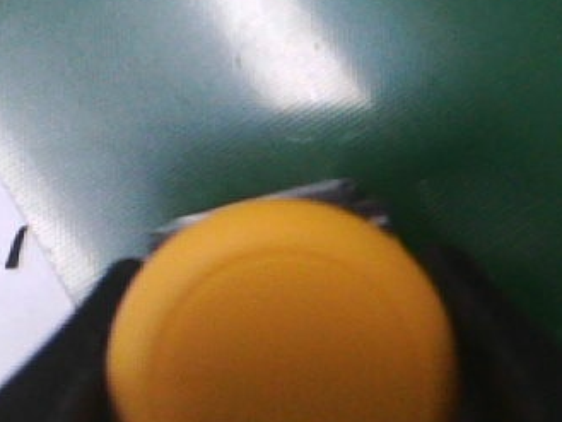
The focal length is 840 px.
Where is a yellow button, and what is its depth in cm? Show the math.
Position in the image: (281, 342)
Edge pixels: (108, 360), (455, 360)
Size in pixels = 455 - 108 = 347 px
Real size ≈ 3.6 cm
Depth = focal length × real size / size in pixels = 840 × 3.6 / 347 = 8.7 cm
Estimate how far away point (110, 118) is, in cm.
16.8
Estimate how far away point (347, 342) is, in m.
0.085
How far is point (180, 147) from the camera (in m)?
0.166
